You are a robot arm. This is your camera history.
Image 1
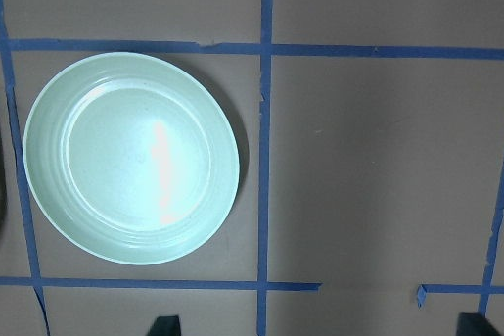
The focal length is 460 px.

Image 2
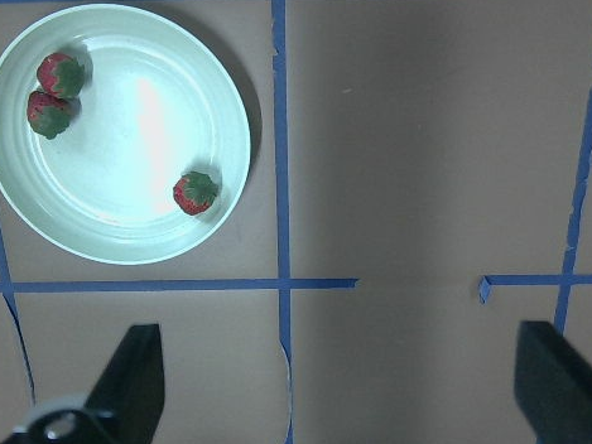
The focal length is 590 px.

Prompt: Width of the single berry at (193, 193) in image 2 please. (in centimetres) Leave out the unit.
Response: 3.0

